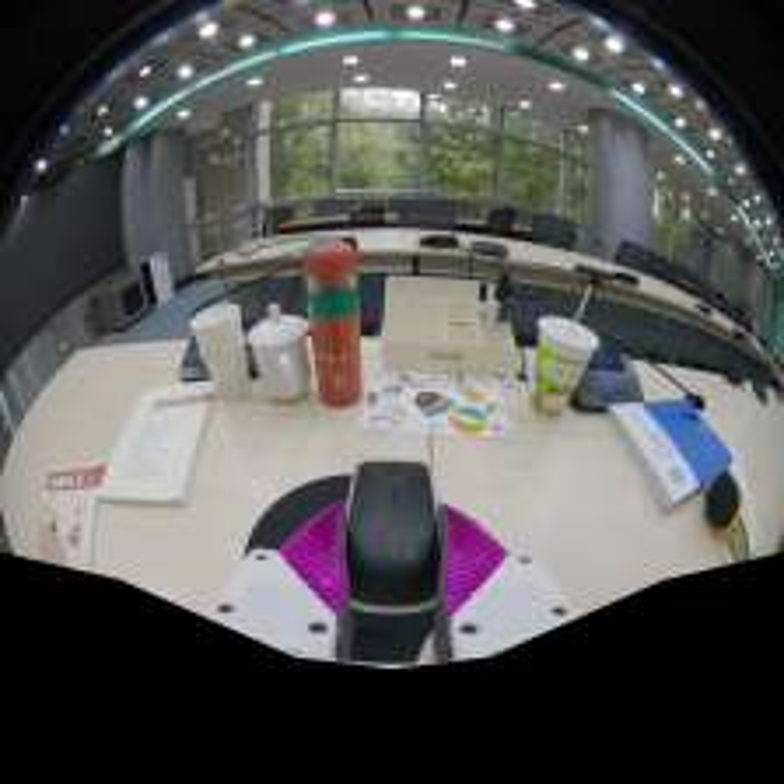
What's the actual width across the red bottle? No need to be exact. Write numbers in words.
fifty-seven millimetres
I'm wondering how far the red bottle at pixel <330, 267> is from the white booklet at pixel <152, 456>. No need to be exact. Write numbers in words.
three hundred fifty-nine millimetres
